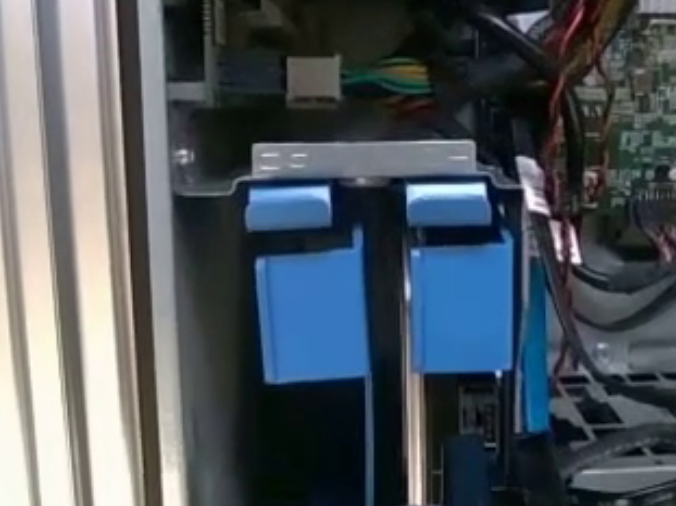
I want to know how far the grey metal drive cage seen at (361, 159) is from the spot at pixel (472, 81). [mm] Number only. 90
I want to know how far the spot at pixel (77, 198) is from the spot at pixel (329, 355). [mm] Number only. 178
I want to know how far the spot at pixel (303, 261) is from the spot at pixel (437, 48). [mm] Number only. 134
I want to know how far the spot at pixel (40, 491) is from the spot at pixel (53, 374). [mm] Number only. 46
The grey metal drive cage seen at (361, 159) — depth, in mm? Number only. 169
Judge whether the spot at pixel (329, 355) lies more than 90 mm away from the camera. Write 1 for yes and 0 for no. 1
For this image, determine the depth of the spot at pixel (53, 374). [mm] Number only. 332
